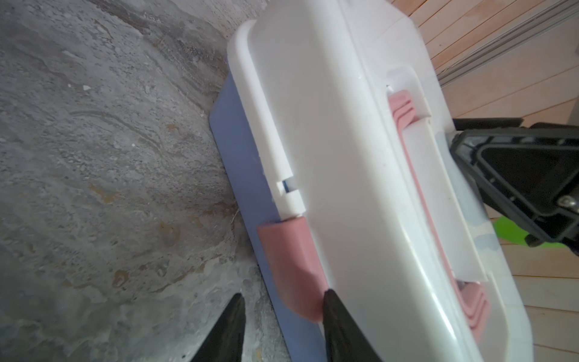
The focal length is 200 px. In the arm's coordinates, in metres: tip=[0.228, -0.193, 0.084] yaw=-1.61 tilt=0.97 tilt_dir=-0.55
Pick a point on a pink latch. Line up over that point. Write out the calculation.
Pink latch: at (473, 300)
Going straight down, the gripper lands at: (222, 289)
Gap right in the picture ≈ 0.093 m
Gap up in the picture ≈ -0.001 m
Picture right, in the arm's axes = (cos(yaw), sin(yaw)) = (cos(-1.61), sin(-1.61)) = (-0.039, -0.999)
Picture up, in the arm's axes = (-sin(yaw), cos(yaw)) = (0.999, -0.039)
Move = gap right × picture right + gap up × picture up = 0.093 × (-0.039, -0.999) + (-0.001) × (0.999, -0.039) = (-0.005, -0.093) m
New position = tip + move = (0.228, -0.193) + (-0.005, -0.093) = (0.223, -0.286) m
Distance to move = √((-0.005)² + (-0.093)²) = 0.093 m
Lined up before the move (within 0.02 m)? 0.093 ≥ 0.02, so no
